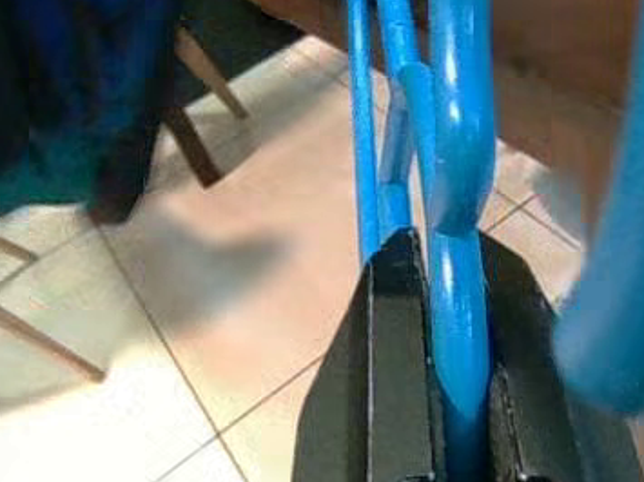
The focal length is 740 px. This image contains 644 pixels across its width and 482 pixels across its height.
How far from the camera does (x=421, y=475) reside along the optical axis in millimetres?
66

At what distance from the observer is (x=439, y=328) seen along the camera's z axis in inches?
2.95

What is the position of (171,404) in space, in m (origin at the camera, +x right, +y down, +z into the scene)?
(-0.225, 0.244, 1.166)

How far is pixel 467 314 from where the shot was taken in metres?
0.074

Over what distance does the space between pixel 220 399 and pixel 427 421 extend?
1107 mm

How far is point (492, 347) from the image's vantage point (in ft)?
0.249

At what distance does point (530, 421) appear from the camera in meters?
0.069

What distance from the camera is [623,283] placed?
64mm

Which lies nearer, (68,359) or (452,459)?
(452,459)

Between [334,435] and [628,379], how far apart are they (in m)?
0.028

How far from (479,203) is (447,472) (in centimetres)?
2.6

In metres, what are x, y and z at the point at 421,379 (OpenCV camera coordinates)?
(0.010, 0.013, 0.073)

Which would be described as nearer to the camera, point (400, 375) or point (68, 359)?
point (400, 375)

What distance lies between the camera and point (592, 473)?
0.066m

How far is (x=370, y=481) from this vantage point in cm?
6.7
